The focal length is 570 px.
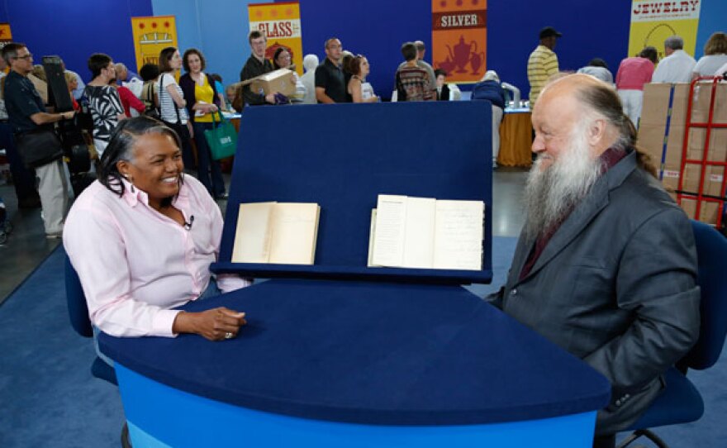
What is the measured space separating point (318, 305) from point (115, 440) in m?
1.38

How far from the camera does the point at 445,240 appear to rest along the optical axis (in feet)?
6.21

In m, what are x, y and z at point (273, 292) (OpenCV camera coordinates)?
(-0.29, 0.22, 1.81)

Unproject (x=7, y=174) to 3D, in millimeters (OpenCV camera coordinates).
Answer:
(-4905, -676, 7871)

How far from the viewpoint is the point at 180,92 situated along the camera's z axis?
221 inches

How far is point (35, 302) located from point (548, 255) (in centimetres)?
368

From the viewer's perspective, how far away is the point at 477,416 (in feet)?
3.74

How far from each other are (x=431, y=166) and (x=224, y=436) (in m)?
1.11

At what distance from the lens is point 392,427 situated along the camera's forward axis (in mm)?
1191

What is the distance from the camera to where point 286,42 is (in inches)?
393

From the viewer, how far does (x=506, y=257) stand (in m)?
4.28

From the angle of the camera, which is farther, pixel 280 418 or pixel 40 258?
pixel 40 258

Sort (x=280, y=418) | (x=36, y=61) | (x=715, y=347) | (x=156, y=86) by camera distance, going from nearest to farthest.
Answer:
(x=280, y=418) → (x=715, y=347) → (x=156, y=86) → (x=36, y=61)

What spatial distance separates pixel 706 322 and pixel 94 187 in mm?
1822

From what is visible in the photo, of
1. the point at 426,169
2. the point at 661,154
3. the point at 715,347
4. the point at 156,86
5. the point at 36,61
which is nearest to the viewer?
the point at 715,347

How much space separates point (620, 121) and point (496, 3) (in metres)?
8.44

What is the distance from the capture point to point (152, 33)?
397 inches

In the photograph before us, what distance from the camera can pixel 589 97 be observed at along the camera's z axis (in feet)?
5.12

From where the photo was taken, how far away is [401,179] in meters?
2.01

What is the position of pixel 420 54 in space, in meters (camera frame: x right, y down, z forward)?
(0.73, -2.20, 7.41)

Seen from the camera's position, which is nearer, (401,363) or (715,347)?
(401,363)

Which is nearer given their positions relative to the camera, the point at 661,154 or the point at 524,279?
the point at 524,279

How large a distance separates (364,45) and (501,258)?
259 inches
